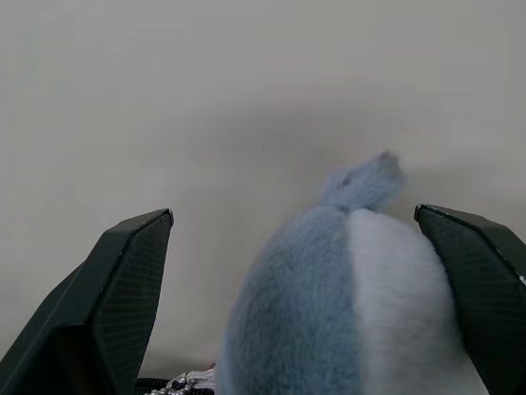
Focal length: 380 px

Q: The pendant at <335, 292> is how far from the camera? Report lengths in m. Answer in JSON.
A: {"answer_m": 0.080}
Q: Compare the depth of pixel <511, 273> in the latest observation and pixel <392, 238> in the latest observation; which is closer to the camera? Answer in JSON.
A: {"answer": "pixel <511, 273> in the latest observation"}
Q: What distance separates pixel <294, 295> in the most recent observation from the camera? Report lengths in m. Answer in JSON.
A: {"answer_m": 0.083}
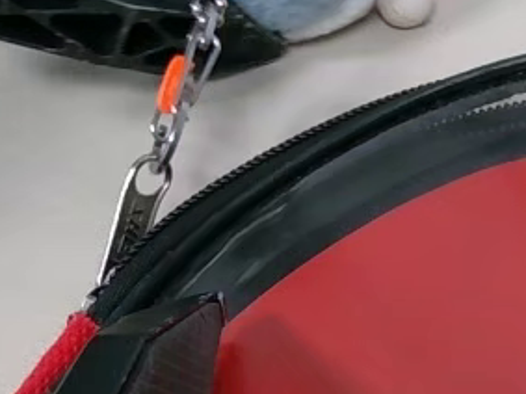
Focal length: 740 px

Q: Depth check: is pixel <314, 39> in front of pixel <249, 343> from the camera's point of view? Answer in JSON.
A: {"answer": false}
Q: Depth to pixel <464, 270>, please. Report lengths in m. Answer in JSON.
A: {"answer_m": 0.110}
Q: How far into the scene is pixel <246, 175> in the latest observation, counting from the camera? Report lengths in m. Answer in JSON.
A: {"answer_m": 0.126}
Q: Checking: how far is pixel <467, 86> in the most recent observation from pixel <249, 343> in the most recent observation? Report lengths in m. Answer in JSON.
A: {"answer_m": 0.060}
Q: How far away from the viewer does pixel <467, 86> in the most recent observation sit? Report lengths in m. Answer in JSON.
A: {"answer_m": 0.129}
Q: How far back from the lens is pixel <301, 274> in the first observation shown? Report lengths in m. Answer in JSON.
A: {"answer_m": 0.085}
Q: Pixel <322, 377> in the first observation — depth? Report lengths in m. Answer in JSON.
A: {"answer_m": 0.073}
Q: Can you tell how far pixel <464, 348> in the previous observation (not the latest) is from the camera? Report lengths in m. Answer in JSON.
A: {"answer_m": 0.082}
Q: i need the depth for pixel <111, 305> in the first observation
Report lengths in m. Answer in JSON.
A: {"answer_m": 0.065}
